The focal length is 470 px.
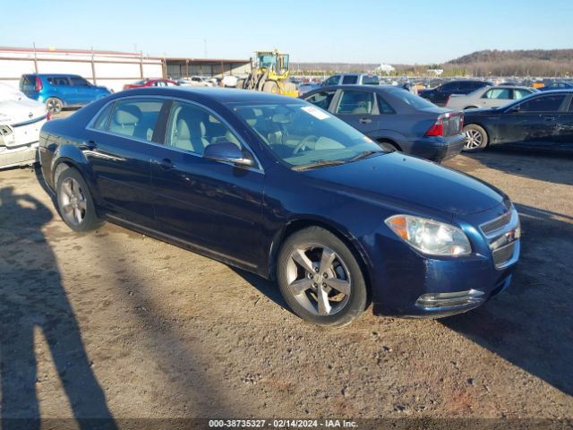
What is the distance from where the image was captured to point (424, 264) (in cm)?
292

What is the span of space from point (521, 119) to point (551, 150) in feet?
2.97

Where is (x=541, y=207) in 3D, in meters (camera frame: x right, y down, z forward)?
(3.44, -0.10, 6.31)

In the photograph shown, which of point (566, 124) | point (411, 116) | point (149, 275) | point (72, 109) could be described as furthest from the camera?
point (72, 109)

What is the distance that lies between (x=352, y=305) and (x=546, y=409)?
4.08 ft

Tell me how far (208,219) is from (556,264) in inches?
129

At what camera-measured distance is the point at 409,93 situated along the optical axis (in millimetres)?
8391

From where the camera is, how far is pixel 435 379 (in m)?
2.83

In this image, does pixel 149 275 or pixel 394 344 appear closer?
pixel 394 344

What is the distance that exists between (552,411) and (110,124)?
4.33 meters

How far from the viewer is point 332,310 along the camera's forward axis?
10.9ft

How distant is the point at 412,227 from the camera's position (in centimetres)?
298

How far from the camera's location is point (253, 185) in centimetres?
348

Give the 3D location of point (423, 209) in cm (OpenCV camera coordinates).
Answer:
(89, -4, 304)

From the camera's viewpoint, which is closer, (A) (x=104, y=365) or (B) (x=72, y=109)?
(A) (x=104, y=365)

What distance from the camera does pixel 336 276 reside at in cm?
325

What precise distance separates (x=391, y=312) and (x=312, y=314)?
58cm

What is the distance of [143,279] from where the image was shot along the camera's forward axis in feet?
13.4

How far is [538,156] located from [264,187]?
9.12 metres

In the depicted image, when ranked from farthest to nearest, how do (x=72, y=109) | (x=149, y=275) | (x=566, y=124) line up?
1. (x=72, y=109)
2. (x=566, y=124)
3. (x=149, y=275)

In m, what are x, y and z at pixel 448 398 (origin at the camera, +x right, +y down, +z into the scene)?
(0.93, 1.04, 2.67)

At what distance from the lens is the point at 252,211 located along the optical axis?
3.49m

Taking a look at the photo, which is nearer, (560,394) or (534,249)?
(560,394)
